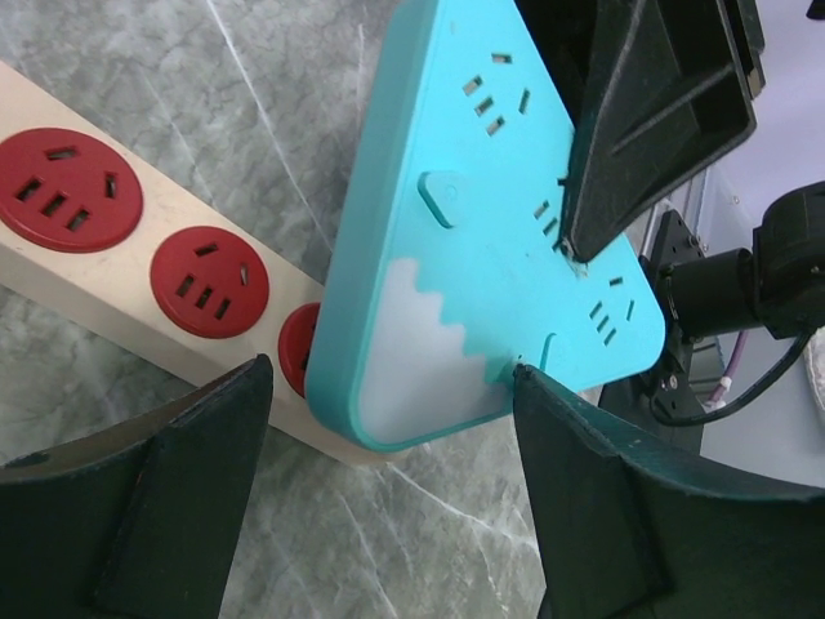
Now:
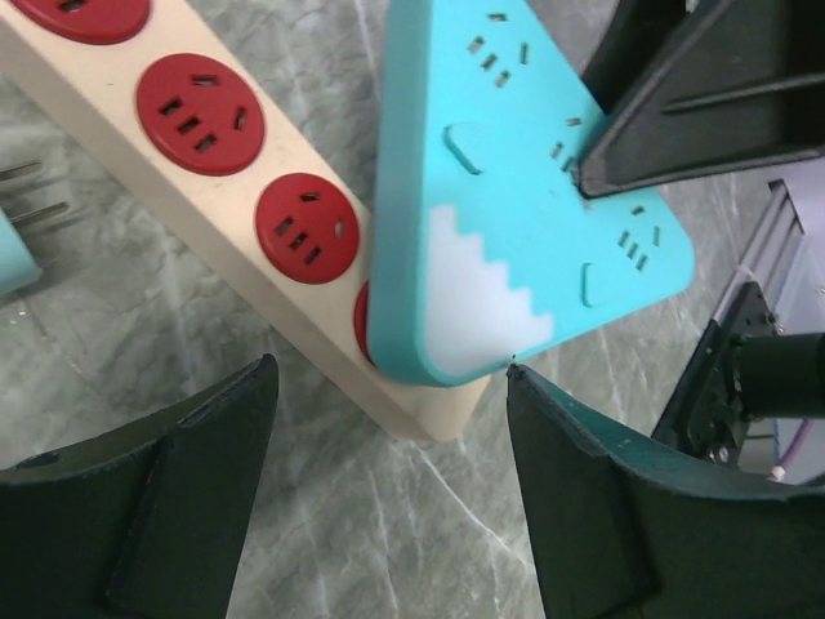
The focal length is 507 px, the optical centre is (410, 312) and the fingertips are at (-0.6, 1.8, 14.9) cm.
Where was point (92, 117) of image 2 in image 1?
out of view
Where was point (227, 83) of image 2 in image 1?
[88, 151]
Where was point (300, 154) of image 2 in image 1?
[187, 207]
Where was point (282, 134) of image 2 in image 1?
[163, 192]
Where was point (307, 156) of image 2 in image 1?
[195, 209]
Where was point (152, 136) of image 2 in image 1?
[16, 225]
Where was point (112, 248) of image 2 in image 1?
[16, 352]
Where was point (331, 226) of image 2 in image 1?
[236, 274]
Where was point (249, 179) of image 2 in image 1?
[136, 247]
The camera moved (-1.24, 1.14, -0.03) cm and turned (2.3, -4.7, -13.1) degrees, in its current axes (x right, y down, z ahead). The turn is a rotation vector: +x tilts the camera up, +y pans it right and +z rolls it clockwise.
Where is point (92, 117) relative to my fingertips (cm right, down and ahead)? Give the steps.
Same point in image 1: out of view, so can't triangulate
Estimated depth ≈ 13.6 cm
Right of the camera ≈ -8.7 cm
Down from the camera ≈ -5.3 cm
Offset = (right, down, depth) − fingertips = (-8.7, -5.3, 13.6) − (-0.6, 1.8, 14.9) = (-8.1, -7.1, -1.3) cm
Would the fingertips close on that exact spot? no
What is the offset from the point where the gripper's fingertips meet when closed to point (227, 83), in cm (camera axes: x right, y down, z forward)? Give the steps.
Same point in image 1: (88, 151)
Lens distortion: small
Without the rotation = (88, 151) rotated by (-2.3, 4.7, 13.1) degrees = (186, 119)
Disparity in x = 186 − 227 = -41 px
Pixels from centre = 186 − 410 = -224 px
Depth = (focal length × move right − pixels from centre × move ahead) ÷ disparity = (507 × (-1.24) − (-224) × (-0.03)) ÷ (-41) = (-628.68 − 6.72) ÷ (-41) = -635.4 ÷ (-41) = 15.5 cm
Right of the camera = (x − centre x) × depth ÷ focal length = (227 − 410) × 15.5 ÷ 507 = -5.6 cm
Down from the camera = (y − centre y) × depth ÷ focal length = (83 − 312) × 15.5 ÷ 507 = -7.0 cm
Offset = (right, down, depth) − fingertips = (-5.6, -7.0, 15.5) − (-0.6, 1.8, 14.9) = (-5.0, -8.8, 0.6) cm
Would the fingertips close on that exact spot? no
